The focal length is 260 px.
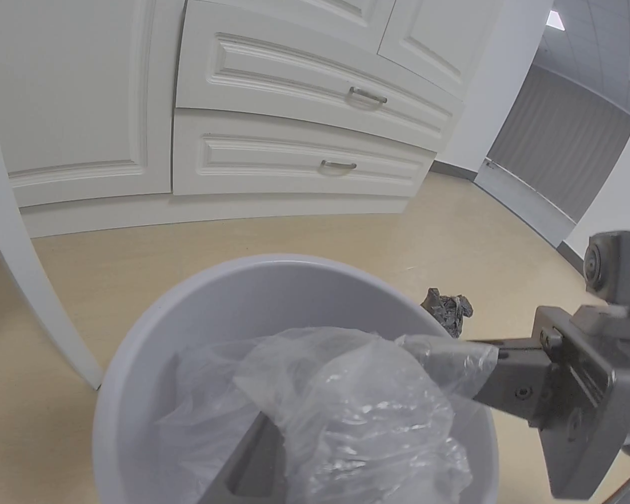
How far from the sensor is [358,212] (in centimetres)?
84.4

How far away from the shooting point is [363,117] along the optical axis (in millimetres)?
575

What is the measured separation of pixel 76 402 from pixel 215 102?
51.3cm

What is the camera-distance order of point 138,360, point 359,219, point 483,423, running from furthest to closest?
point 359,219
point 483,423
point 138,360

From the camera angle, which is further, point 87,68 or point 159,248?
point 159,248

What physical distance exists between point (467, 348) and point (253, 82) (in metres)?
0.50

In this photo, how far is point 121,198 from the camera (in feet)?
1.44

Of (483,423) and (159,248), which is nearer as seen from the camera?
(483,423)

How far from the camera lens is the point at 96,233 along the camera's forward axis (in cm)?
44.3

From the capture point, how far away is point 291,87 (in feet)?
1.48

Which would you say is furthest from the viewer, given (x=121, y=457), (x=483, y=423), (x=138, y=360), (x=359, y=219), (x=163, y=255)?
(x=359, y=219)

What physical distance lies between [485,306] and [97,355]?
0.90m

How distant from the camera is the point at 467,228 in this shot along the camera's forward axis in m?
1.13

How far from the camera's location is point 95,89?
289 millimetres

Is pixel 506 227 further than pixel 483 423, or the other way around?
pixel 506 227

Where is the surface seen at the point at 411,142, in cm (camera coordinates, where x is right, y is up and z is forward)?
(28.1, 31.7, 70.2)

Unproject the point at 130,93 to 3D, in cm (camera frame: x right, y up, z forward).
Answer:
(-29.8, 26.7, 32.7)

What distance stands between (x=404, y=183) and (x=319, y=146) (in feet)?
1.26

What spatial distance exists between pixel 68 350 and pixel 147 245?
31.9cm

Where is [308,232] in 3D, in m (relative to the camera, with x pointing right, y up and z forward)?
(-0.017, 0.052, 0.680)

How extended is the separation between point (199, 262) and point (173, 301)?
1.237ft

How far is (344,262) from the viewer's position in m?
0.62

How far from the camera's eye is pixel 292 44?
1.293ft
